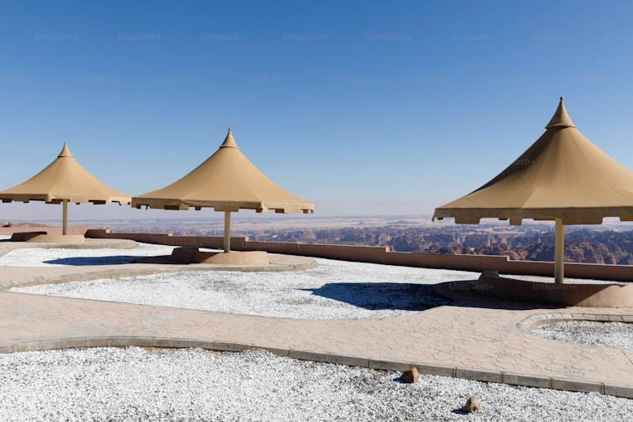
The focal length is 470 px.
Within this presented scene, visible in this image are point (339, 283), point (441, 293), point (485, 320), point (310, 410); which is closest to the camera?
point (310, 410)

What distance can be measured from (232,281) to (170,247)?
514 inches

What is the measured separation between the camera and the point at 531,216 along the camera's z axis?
10.0 m

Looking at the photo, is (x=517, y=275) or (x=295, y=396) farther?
(x=517, y=275)

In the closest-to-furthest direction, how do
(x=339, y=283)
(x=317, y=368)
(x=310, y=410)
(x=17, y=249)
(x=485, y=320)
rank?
(x=310, y=410) → (x=317, y=368) → (x=485, y=320) → (x=339, y=283) → (x=17, y=249)

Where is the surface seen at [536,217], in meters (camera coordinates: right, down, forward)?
(4.83, 0.14, 10.08)

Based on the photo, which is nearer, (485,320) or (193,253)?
(485,320)

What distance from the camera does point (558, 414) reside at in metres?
4.56

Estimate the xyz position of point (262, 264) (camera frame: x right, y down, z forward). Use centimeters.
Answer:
(-193, 196, 1734)

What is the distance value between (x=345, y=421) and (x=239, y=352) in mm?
2533

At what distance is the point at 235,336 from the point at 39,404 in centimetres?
276

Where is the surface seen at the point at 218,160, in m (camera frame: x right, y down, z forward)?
(-3.92, -2.00, 19.28)

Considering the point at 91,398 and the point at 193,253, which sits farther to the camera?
the point at 193,253

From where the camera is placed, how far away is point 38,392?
5.32m

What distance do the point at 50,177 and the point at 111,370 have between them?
2267 centimetres

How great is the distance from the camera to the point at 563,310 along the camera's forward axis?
9.50m

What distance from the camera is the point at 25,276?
1329 centimetres

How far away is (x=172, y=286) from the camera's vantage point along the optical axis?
43.6 feet

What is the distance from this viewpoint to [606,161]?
1134 centimetres

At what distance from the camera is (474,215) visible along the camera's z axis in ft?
35.4

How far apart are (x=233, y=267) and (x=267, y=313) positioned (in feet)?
23.5

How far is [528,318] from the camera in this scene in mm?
8603

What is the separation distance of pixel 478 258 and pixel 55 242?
2001 cm
